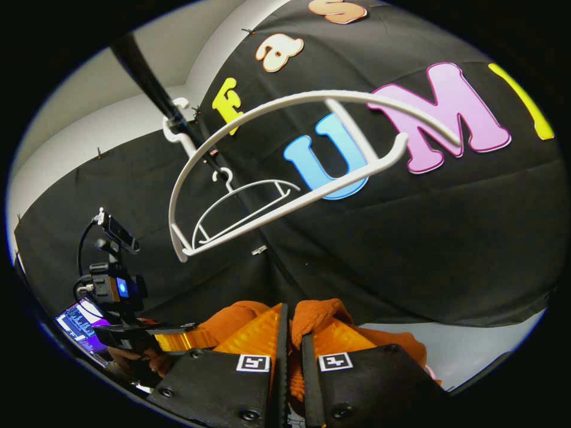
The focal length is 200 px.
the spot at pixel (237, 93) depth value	0.695 meters.
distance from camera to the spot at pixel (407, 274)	0.569 meters.
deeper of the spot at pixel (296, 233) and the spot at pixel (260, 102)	The spot at pixel (296, 233).
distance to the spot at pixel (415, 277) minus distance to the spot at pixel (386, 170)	0.081 meters.
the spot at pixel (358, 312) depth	0.864 meters.
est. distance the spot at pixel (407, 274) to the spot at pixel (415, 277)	0.039 meters.
